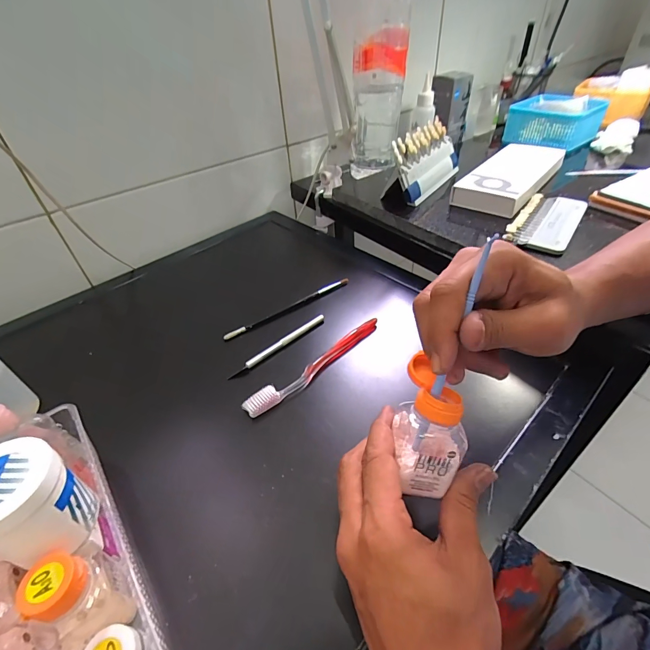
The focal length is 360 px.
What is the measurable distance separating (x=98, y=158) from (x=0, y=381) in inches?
20.78

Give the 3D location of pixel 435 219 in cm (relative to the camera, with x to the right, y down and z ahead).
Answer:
(15.1, -14.4, 48.6)

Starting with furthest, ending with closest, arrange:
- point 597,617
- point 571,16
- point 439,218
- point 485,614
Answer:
point 571,16 > point 439,218 > point 597,617 > point 485,614

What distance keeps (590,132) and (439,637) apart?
780 millimetres

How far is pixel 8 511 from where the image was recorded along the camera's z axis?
0.618 feet

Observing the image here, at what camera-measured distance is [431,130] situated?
54.4 cm

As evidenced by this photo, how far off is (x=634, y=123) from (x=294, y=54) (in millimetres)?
580

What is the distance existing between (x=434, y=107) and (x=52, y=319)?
751mm

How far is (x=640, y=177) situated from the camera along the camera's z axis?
488mm

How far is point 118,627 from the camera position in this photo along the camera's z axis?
218 millimetres

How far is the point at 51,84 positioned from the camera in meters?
0.581

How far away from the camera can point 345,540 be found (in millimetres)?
212

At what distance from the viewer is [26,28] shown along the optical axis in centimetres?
51.7

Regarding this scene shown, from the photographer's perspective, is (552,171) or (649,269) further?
(552,171)

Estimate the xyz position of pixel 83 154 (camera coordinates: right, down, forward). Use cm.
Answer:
(-46.3, -32.7, 68.2)

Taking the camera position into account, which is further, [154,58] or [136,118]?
[136,118]

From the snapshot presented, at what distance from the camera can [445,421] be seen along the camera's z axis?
0.222 m

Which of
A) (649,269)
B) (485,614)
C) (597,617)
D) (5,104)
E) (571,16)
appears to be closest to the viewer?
(485,614)

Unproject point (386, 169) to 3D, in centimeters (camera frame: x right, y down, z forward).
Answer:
(11.3, -28.7, 65.4)

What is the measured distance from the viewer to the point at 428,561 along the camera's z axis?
0.192 m

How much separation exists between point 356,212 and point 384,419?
1.306ft

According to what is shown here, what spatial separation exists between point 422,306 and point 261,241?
0.457 metres

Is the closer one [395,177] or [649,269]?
[649,269]
